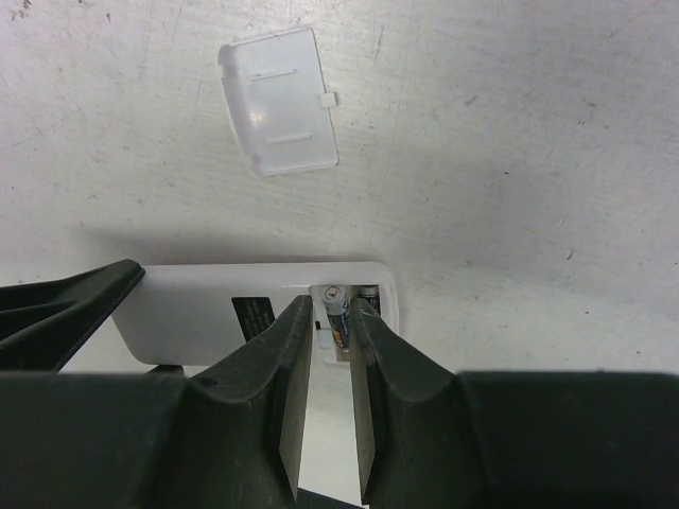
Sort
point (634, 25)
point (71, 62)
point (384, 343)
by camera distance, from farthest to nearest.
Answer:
point (71, 62)
point (634, 25)
point (384, 343)

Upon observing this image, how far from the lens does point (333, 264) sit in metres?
0.171

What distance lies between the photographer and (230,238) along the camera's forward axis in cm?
19.0

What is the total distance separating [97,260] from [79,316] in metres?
0.084

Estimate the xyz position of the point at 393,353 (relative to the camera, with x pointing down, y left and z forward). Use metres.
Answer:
(0.022, -0.012, 0.091)

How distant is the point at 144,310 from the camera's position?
0.190 metres

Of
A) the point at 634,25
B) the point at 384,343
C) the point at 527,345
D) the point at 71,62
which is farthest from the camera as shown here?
the point at 527,345

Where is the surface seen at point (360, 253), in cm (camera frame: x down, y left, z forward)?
(0.0, -1.0, 18.0)

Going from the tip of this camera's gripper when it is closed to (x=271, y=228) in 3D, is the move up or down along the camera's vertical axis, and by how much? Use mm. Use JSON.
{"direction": "up", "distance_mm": 29}

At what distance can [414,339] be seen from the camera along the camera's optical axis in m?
0.198

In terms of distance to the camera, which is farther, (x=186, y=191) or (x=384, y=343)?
(x=186, y=191)

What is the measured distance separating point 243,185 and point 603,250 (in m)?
0.144

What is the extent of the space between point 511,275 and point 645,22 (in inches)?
3.65

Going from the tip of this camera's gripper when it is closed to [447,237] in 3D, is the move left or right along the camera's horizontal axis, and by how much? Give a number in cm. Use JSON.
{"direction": "right", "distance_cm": 4.7}

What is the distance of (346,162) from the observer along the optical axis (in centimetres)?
16.0

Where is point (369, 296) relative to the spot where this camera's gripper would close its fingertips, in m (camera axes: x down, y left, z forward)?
(-0.001, -0.016, 0.020)

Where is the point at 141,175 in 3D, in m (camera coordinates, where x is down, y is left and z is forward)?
(-0.034, 0.086, 0.182)

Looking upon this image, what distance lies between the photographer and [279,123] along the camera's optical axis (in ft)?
0.516

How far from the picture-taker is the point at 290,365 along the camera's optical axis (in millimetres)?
84

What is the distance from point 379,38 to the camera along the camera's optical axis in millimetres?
136

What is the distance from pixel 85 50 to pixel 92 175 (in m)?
0.054

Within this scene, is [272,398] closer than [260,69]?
Yes

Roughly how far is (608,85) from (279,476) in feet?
0.471

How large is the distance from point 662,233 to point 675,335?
49 millimetres

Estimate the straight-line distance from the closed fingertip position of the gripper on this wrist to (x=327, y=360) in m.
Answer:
0.052

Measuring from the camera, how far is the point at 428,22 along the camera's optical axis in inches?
5.15
